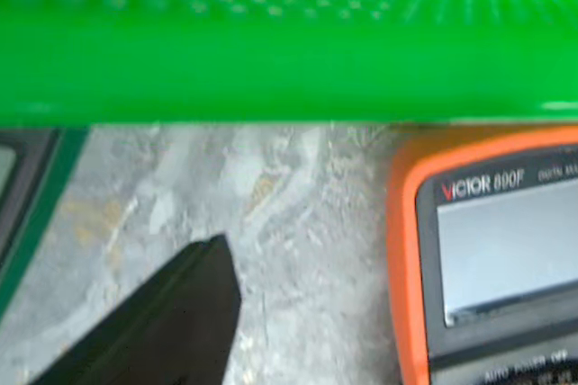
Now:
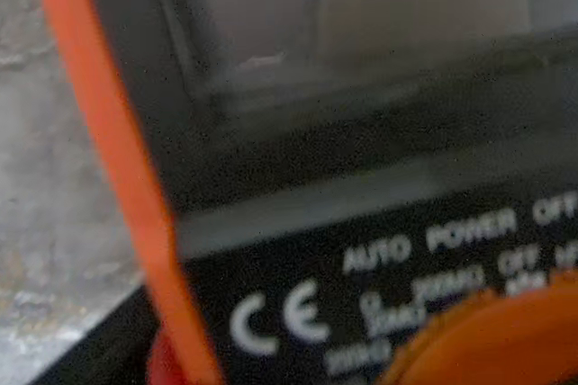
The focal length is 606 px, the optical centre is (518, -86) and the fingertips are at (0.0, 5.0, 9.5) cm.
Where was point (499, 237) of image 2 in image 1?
[538, 368]
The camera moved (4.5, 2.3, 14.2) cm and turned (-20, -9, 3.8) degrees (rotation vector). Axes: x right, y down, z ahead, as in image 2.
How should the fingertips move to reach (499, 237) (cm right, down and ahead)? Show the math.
Match in image 1: (538, 368)
Lens distortion: small
Corrected for the turn = (538, 368) rotated by (20, 9, -3.8) degrees = (643, 98)
Shift in x = 643 - 499 = 144 px
Pixels from centre = 643 - 518 = 125 px
Depth = (focal length * move right - pixels from centre * move ahead) / shift = (606 * 4.5 - 125 * 14.2) / 144 = (2727 - 1775) / 144 = 952 / 144 = 6.6 cm
Right of the camera ~ -0.2 cm
Down from the camera ~ 3.3 cm
Offset = (right, down, depth) - fingertips = (-0.2, 3.3, 6.6) - (0.0, 5.0, 9.5) = (-0.2, -1.7, -2.9) cm
Is that point where the fingertips would close? no
